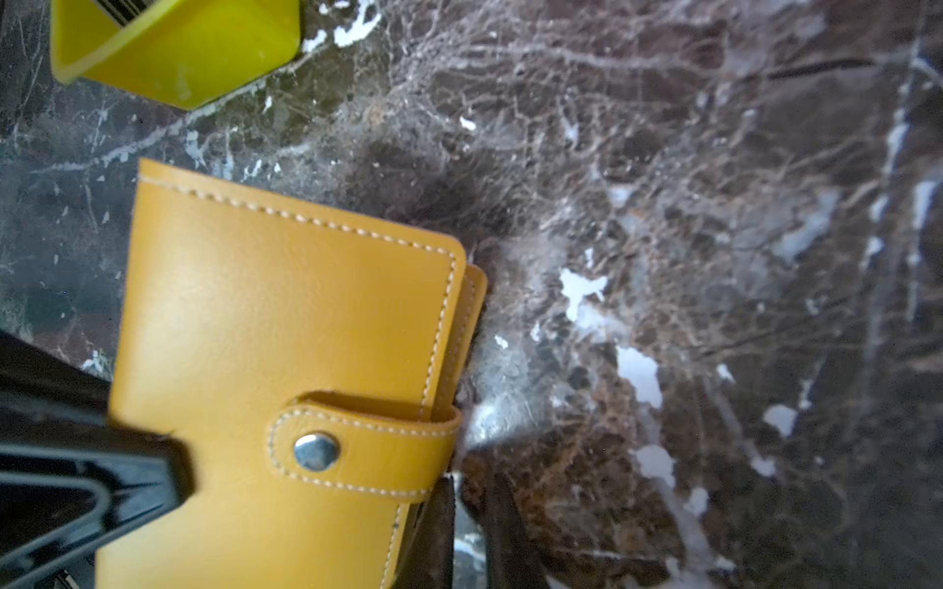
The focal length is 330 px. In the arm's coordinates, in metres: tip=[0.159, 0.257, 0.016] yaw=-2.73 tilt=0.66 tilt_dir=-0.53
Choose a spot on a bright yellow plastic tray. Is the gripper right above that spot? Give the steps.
Bright yellow plastic tray: pixel (194, 47)
Going straight down, the gripper lands at: (473, 485)
Error right in the image ~ -0.090 m
Error up in the image ~ 0.135 m
Image right, in the arm's axes = (cos(yaw), sin(yaw)) = (cos(-2.73), sin(-2.73)) = (-0.916, -0.400)
Image up, in the arm's axes = (-sin(yaw), cos(yaw)) = (0.400, -0.916)
Move = error right * image right + error up * image up = -0.090 * (-0.916, -0.400) + 0.135 * (0.400, -0.916) = (0.136, -0.088) m
New position = tip + move = (0.159, 0.257) + (0.136, -0.088) = (0.295, 0.169) m
Distance to move = sqrt(0.136**2 + (-0.088)**2) = 0.162 m
Lined up (within 0.02 m)? 0.162 >= 0.02, so no
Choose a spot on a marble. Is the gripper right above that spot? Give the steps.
Marble: pixel (695, 156)
Going straight down, the gripper lands at: (473, 485)
Error right in the image ~ 0.059 m
Error up in the image ~ 0.082 m
Image right, in the arm's axes = (cos(yaw), sin(yaw)) = (cos(-2.73), sin(-2.73)) = (-0.916, -0.400)
Image up, in the arm's axes = (-sin(yaw), cos(yaw)) = (0.400, -0.916)
Move = error right * image right + error up * image up = 0.059 * (-0.916, -0.400) + 0.082 * (0.400, -0.916) = (-0.021, -0.099) m
New position = tip + move = (0.159, 0.257) + (-0.021, -0.099) = (0.138, 0.158) m
Distance to move = sqrt((-0.021)**2 + (-0.099)**2) = 0.101 m
Lined up (within 0.02 m)? 0.101 >= 0.02, so no
